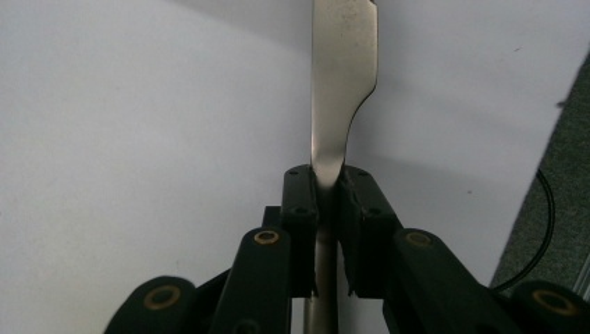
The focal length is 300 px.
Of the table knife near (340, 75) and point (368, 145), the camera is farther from point (368, 145).
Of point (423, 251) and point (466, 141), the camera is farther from point (466, 141).
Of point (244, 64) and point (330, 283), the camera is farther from point (244, 64).
